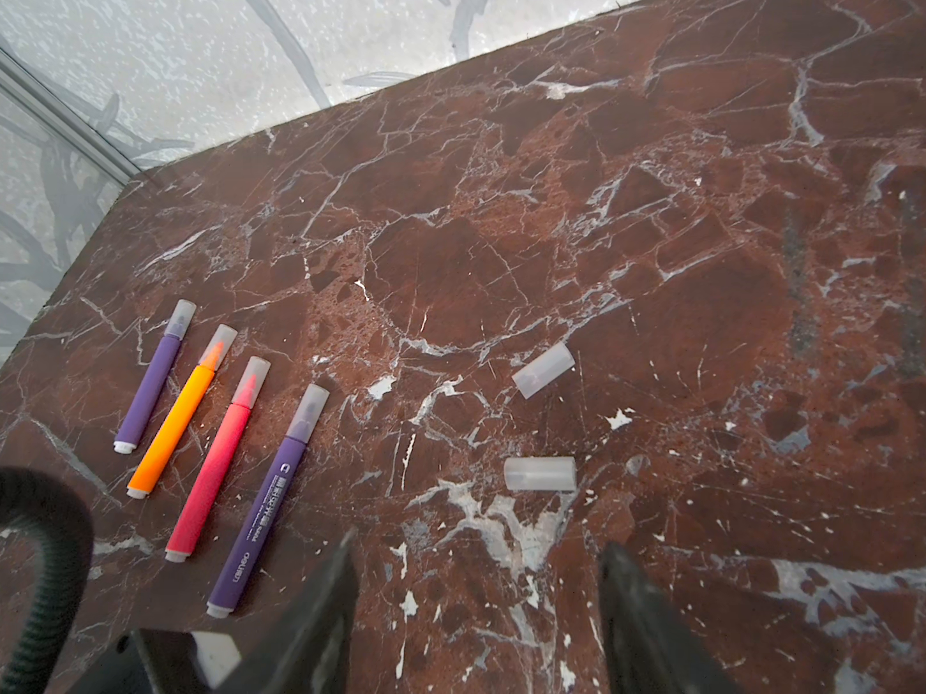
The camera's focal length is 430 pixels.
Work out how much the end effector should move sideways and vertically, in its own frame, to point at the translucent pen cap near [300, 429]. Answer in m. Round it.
0.12 m to the left, 0.11 m down.
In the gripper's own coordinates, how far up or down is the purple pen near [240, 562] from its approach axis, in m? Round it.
0.15 m down.
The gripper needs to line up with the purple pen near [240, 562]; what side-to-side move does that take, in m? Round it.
0.14 m to the left.
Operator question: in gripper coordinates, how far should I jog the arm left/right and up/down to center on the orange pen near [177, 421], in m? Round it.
0.24 m to the left, 0.14 m down.
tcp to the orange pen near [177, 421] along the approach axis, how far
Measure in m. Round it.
0.21 m.
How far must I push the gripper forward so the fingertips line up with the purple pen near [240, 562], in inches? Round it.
4 in.
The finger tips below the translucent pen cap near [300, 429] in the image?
Yes.
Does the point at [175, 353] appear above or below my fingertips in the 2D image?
Above.
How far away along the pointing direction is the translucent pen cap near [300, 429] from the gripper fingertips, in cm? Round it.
17 cm.
